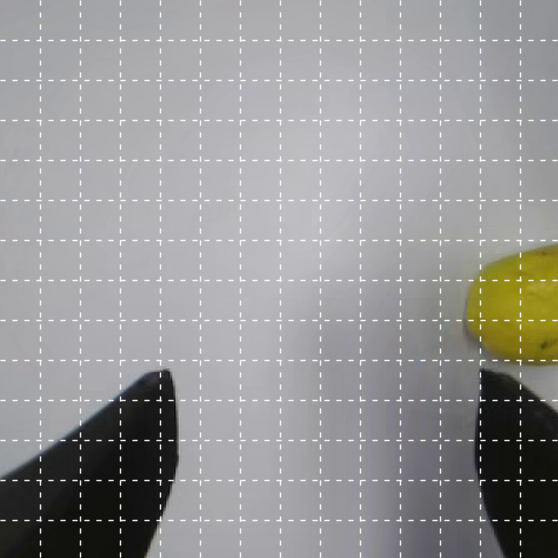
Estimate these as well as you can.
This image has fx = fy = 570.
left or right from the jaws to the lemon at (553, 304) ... right
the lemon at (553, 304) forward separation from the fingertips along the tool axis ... 0.15 m
